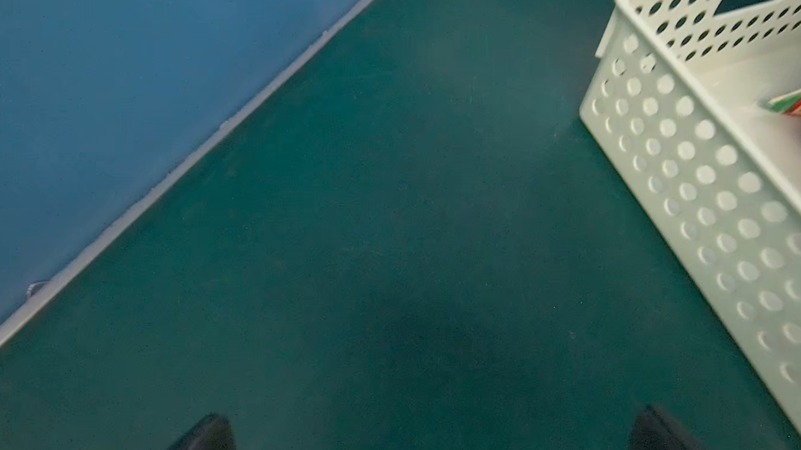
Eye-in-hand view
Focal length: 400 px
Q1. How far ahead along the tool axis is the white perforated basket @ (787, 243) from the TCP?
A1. 0.07 m

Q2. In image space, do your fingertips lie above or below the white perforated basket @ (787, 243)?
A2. below

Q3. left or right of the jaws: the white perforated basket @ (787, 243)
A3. right

